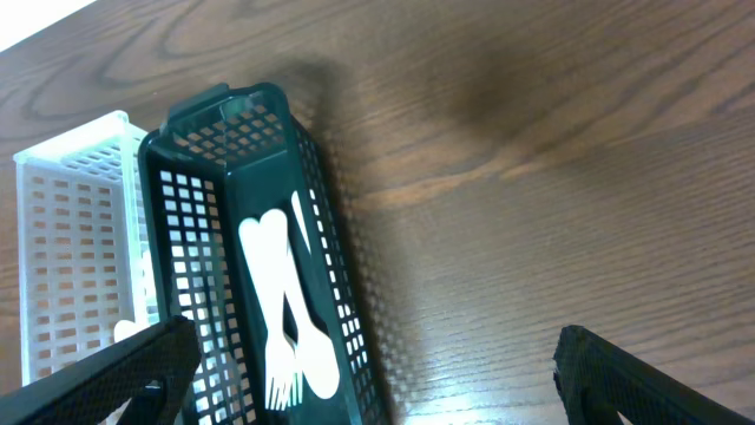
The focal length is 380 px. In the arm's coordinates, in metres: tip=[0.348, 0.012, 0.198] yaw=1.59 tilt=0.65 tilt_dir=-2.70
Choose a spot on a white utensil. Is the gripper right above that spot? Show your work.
White utensil: pixel (263, 242)
Going straight down, the gripper lands at: (455, 297)
Gap right in the picture ~ -0.157 m
Gap up in the picture ~ 0.041 m
Picture right, in the arm's axes = (cos(yaw), sin(yaw)) = (cos(1.59), sin(1.59)) = (-0.019, 1.000)
Picture up, in the arm's axes = (-sin(yaw), cos(yaw)) = (-1.000, -0.019)
Move = gap right * picture right + gap up * picture up = -0.157 * (-0.019, 1.000) + 0.041 * (-1.000, -0.019) = (-0.038, -0.158) m
Target = tip + move = (0.348, 0.012) + (-0.038, -0.158) = (0.310, -0.146) m
Length of the move = sqrt((-0.038)**2 + (-0.158)**2) = 0.163 m
Lined up (within 0.02 m)? 0.163 >= 0.02, so no
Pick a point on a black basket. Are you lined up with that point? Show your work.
Black basket: pixel (229, 157)
Going straight down, the gripper lands at: (455, 297)
Gap right in the picture ~ -0.189 m
Gap up in the picture ~ 0.115 m
Picture right, in the arm's axes = (cos(yaw), sin(yaw)) = (cos(1.59), sin(1.59)) = (-0.019, 1.000)
Picture up, in the arm's axes = (-sin(yaw), cos(yaw)) = (-1.000, -0.019)
Move = gap right * picture right + gap up * picture up = -0.189 * (-0.019, 1.000) + 0.115 * (-1.000, -0.019) = (-0.111, -0.191) m
Target = tip + move = (0.348, 0.012) + (-0.111, -0.191) = (0.237, -0.179) m
Length of the move = sqrt((-0.111)**2 + (-0.191)**2) = 0.221 m
Lined up (within 0.02 m)? 0.221 >= 0.02, so no
